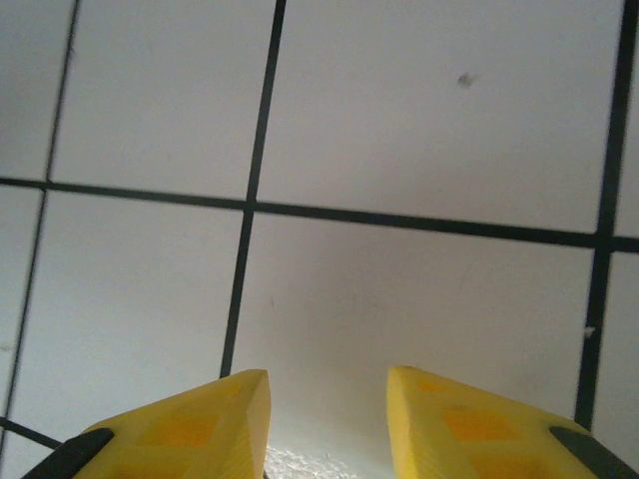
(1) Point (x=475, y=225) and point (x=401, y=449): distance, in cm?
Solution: 6.0 cm
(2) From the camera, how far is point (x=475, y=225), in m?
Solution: 0.107 m
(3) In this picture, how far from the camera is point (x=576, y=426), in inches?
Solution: 2.5 in
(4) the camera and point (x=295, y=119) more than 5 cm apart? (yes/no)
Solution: Yes
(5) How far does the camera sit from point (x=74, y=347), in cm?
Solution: 15.2 cm
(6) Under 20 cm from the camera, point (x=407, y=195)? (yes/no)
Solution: Yes
